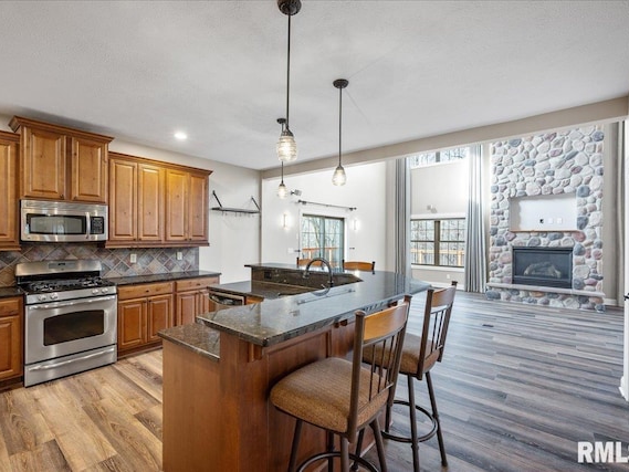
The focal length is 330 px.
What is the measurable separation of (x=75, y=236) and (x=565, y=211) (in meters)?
8.59

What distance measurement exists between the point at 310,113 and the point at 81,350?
341 centimetres

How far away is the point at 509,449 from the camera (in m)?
2.24

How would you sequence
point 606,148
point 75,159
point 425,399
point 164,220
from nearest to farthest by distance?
point 425,399
point 75,159
point 164,220
point 606,148

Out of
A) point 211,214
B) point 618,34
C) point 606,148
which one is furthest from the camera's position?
point 606,148

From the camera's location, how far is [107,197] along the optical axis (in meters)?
3.79

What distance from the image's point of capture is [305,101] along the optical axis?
10.0 ft

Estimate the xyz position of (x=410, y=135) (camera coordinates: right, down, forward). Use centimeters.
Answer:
(119, -124, 404)

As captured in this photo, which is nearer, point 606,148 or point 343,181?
point 343,181

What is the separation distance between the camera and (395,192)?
9675 mm

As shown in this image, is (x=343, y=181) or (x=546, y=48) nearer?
(x=546, y=48)

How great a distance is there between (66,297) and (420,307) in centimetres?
582

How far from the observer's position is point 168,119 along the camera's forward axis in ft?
11.6

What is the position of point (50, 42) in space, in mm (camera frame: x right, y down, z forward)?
(-1719, -1259, 2125)

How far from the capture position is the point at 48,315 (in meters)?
3.16

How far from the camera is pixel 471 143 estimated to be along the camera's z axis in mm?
3823

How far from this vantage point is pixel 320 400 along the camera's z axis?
1394mm

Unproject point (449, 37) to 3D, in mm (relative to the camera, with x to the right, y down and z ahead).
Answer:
(857, -1264, 2077)

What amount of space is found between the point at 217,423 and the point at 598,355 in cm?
463

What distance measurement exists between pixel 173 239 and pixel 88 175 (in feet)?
4.06

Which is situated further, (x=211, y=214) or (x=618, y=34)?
(x=211, y=214)

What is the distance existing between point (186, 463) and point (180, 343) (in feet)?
2.15

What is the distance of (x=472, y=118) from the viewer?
3.46 m
